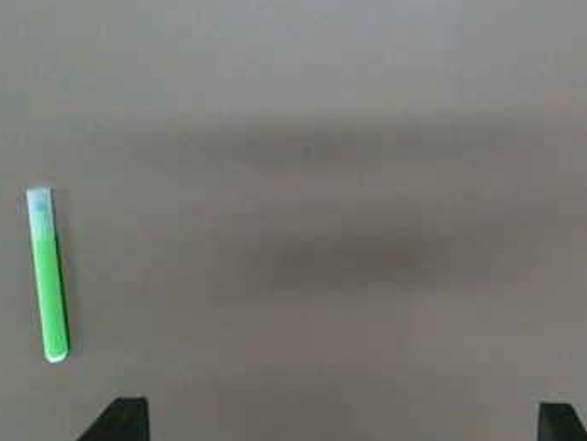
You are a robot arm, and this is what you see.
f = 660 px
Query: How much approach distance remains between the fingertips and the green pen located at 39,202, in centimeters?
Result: ~30.5 centimeters
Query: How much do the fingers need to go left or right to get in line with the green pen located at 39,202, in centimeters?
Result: 23.8 centimeters to the left
